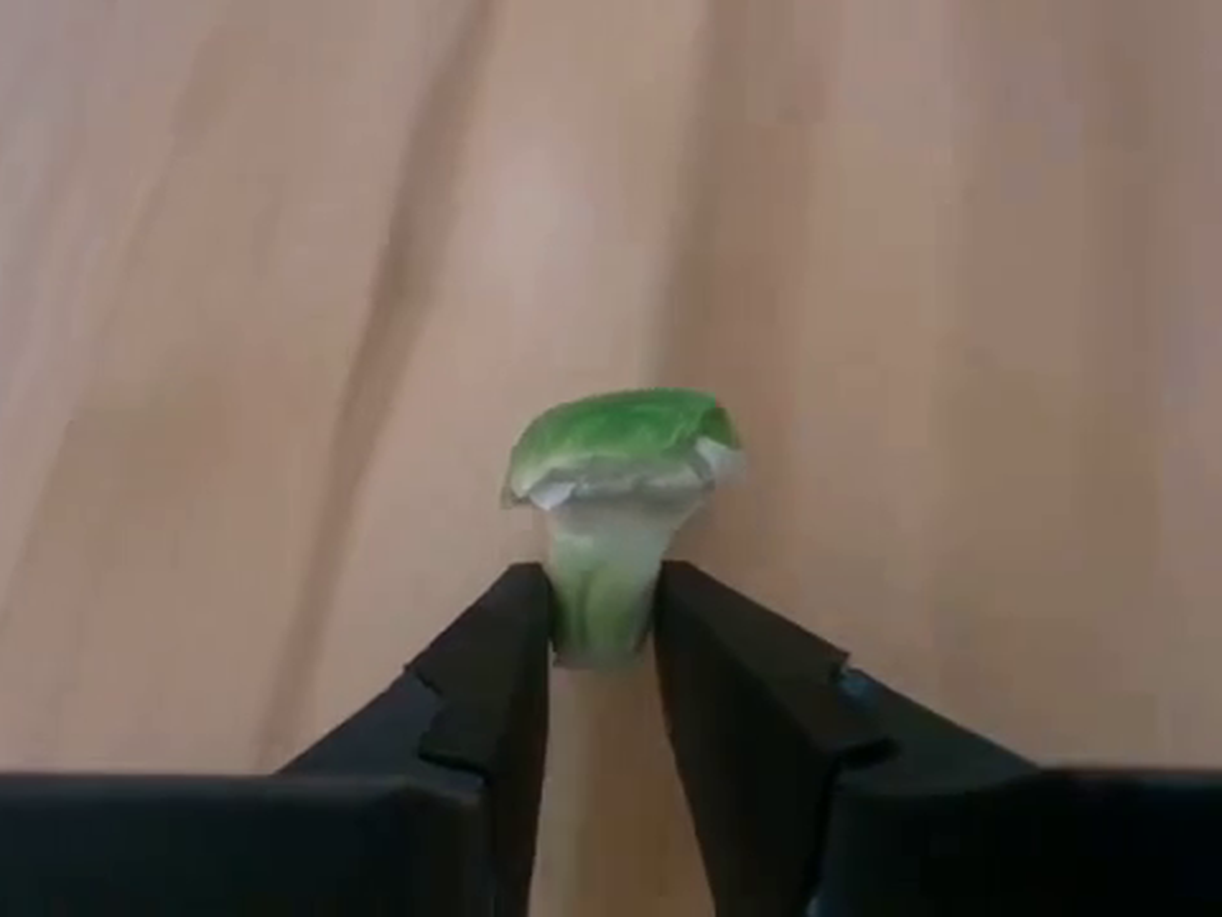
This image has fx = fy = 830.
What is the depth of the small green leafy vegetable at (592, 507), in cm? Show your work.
True size ≈ 2.1 cm
Endpoints: (511, 463), (665, 547)
Size in pixels = sqrt((665 - 511)^2 + (547 - 463)^2) = 175 px
Distance = focal length * true size / size in pixels = 830 * 2.1 / 175 = 10.0 cm
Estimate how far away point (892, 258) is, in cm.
13.2
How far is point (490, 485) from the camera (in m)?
0.13
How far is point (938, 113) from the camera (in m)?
0.14
